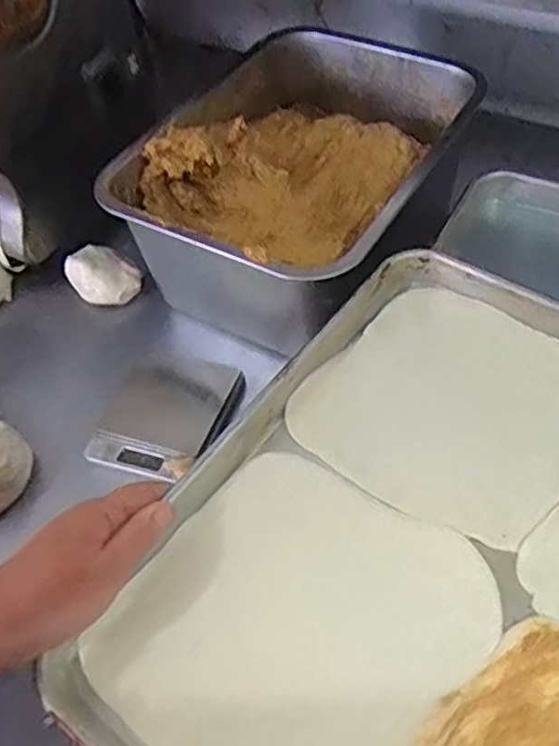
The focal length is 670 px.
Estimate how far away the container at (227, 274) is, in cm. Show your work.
Opposite edges: (173, 307), (472, 68)
Actual size ≈ 40.3 cm
Size in pixels = sqrt((472 - 173)^2 + (307 - 68)^2) = 383 px
Distance from the camera = focal length * actual size / size in pixels = 670 * 40.3 / 383 = 70.5 cm
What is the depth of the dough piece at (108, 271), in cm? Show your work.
Opposite edges: (64, 275), (142, 275)
Actual size ≈ 8.4 cm
Size in pixels = 142 - 64 = 78 px
Distance from the camera = focal length * actual size / size in pixels = 670 * 8.4 / 78 = 72.2 cm
